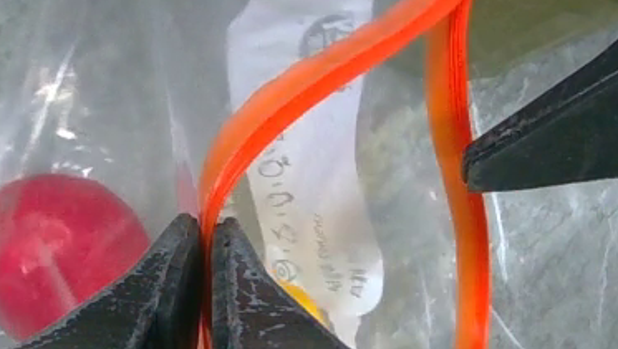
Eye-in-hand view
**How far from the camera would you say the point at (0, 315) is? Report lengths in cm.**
The point at (0, 315) sits about 27.8 centimeters away.

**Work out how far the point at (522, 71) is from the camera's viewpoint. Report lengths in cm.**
That's 43.2 centimeters.

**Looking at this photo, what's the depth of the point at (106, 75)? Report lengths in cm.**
It's roughly 35.2 centimeters from the lens.

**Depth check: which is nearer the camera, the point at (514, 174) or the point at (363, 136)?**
That's the point at (514, 174).

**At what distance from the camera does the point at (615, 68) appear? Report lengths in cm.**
It's 15.3 centimeters away.

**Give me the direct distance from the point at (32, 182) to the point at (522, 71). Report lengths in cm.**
28.6 centimeters or so.

